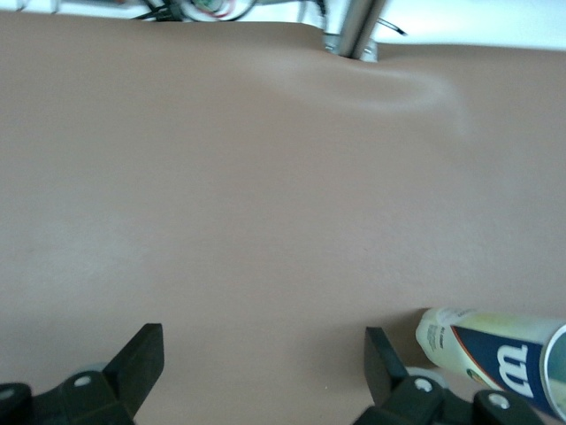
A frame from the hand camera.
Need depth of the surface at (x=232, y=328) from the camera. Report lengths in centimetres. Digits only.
42.3
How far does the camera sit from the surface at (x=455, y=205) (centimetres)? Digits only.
47.7
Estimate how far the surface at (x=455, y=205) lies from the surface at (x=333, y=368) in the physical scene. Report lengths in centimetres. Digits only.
27.5
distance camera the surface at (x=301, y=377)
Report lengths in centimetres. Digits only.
41.9
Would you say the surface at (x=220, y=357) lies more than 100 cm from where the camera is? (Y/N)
N
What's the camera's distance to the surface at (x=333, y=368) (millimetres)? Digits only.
424
